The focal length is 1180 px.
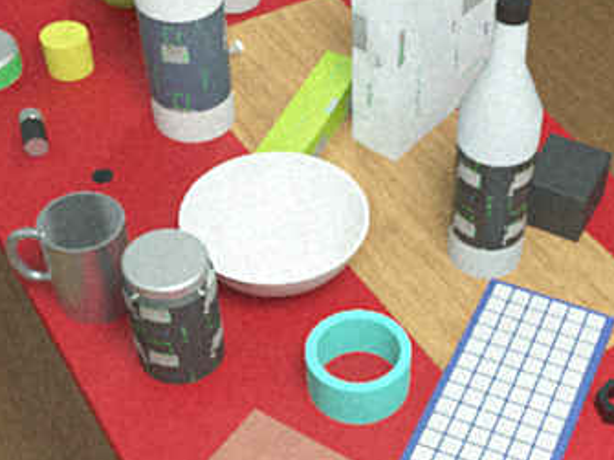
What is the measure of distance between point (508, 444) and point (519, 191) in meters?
0.241

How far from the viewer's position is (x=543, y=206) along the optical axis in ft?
3.914

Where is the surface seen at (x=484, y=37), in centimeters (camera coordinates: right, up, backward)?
(20.0, 21.6, -133.6)

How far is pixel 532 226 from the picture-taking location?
4.000 feet

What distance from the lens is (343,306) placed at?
115.1 centimetres

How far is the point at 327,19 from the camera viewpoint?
148.5 cm

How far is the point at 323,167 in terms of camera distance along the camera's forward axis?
3.959ft

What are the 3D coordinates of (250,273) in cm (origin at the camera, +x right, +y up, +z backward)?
(-5.5, -4.4, -118.0)

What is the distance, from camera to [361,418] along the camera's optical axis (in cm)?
104.6

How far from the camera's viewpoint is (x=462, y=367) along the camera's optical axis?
1.073 metres

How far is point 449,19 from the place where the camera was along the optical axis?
4.103 ft
